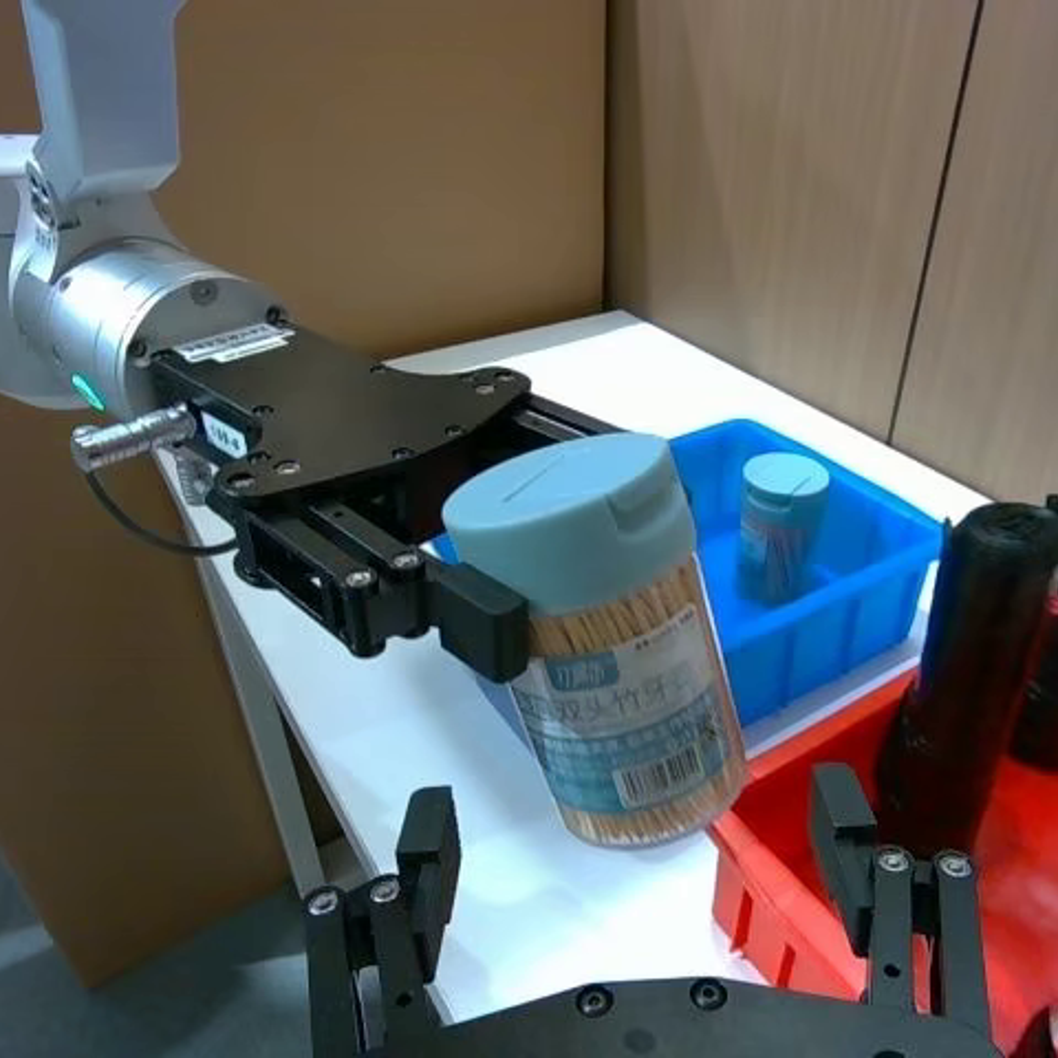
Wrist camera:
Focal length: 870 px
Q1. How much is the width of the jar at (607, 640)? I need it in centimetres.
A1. about 4.2 centimetres

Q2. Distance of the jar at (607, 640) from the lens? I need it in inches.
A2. about 6.5 inches

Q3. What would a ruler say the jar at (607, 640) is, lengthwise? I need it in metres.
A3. about 0.087 metres

